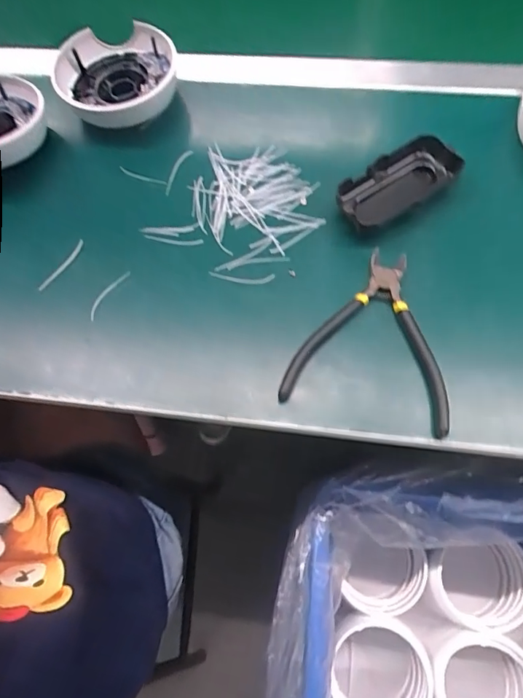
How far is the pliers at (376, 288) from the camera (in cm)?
35.6
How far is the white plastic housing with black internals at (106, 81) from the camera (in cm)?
45.1
